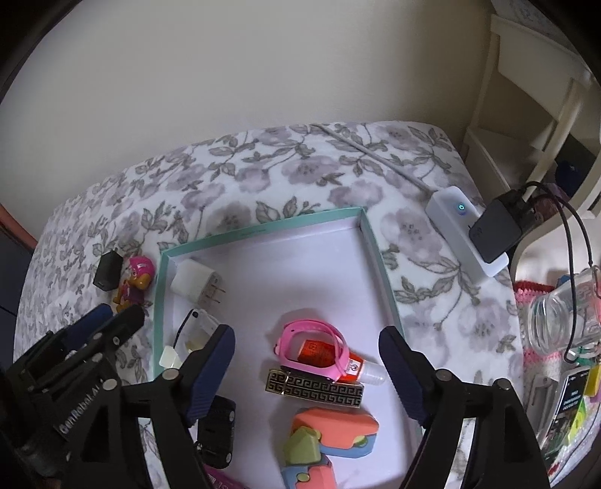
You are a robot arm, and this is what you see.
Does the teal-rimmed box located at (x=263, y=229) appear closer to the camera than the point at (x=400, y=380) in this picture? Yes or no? no
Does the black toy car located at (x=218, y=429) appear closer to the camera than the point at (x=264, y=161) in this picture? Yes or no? yes
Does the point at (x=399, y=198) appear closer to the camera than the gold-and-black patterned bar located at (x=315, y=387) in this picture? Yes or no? no
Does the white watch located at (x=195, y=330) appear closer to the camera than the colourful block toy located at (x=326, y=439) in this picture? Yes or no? no
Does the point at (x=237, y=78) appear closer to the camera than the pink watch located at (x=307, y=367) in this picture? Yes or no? no
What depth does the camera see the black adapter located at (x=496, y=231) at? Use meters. 0.154
